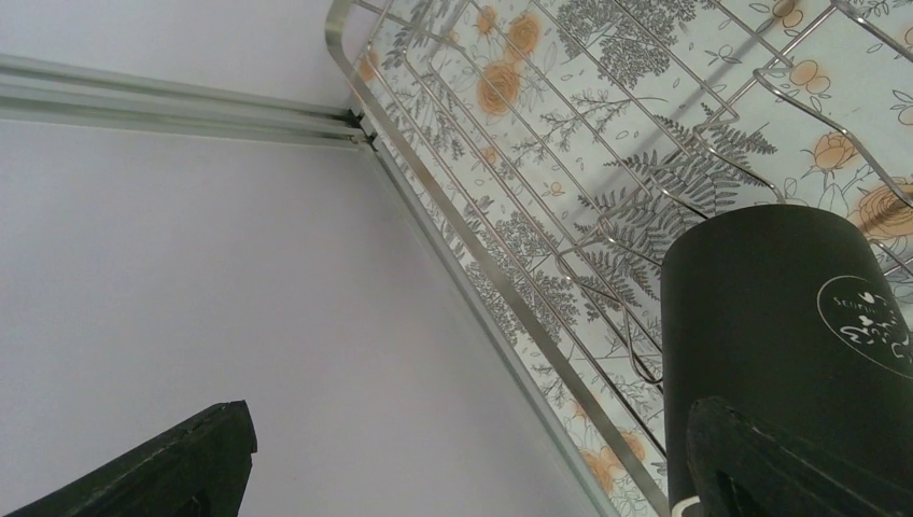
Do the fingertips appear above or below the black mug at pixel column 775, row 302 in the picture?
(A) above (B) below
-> (B)
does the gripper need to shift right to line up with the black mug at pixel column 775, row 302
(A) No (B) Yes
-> (B)
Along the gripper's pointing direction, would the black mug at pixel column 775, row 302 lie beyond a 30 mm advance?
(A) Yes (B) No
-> (A)
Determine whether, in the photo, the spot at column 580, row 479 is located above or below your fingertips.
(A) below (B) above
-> (A)
